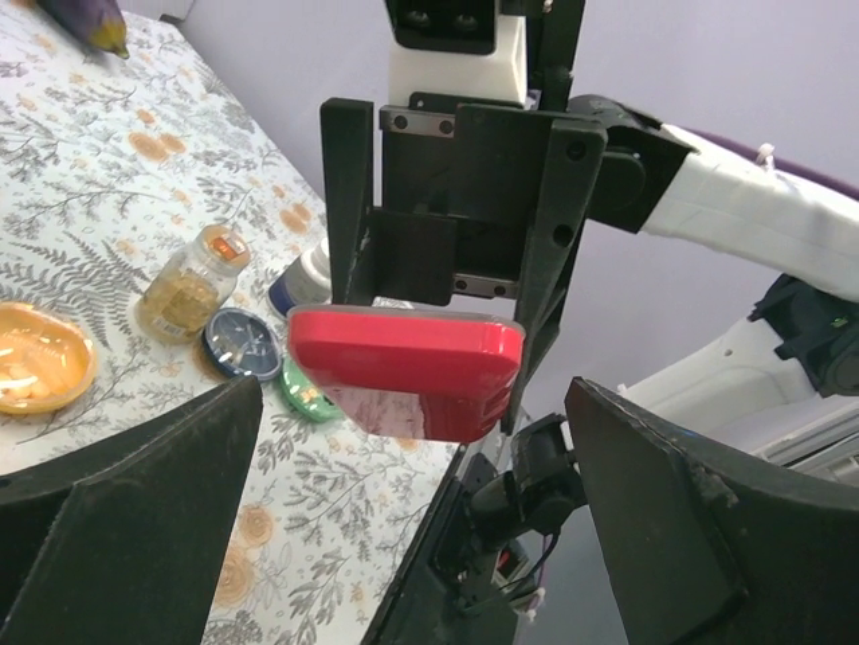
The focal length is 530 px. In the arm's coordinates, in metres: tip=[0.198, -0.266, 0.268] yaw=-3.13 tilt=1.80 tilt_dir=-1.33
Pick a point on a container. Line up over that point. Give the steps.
Container: pixel (197, 278)
Where the gripper would land: (414, 391)
Gap right in the picture ≈ -0.062 m
Gap up in the picture ≈ 0.222 m
Picture right, in the arm's axes = (cos(yaw), sin(yaw)) = (cos(-3.13), sin(-3.13)) = (-1.000, -0.012)
Picture up, in the arm's axes = (-sin(yaw), cos(yaw)) = (0.012, -1.000)
Move = gap right × picture right + gap up × picture up = -0.062 × (-1.000, -0.012) + 0.222 × (0.012, -1.000) = (0.065, -0.221) m
Target = tip + move = (0.198, -0.266) + (0.065, -0.221) = (0.263, -0.487) m
Length of the move = √(0.065² + (-0.221)²) = 0.230 m
Lined up before moving (within 0.02 m)? 0.230 ≥ 0.02, so no
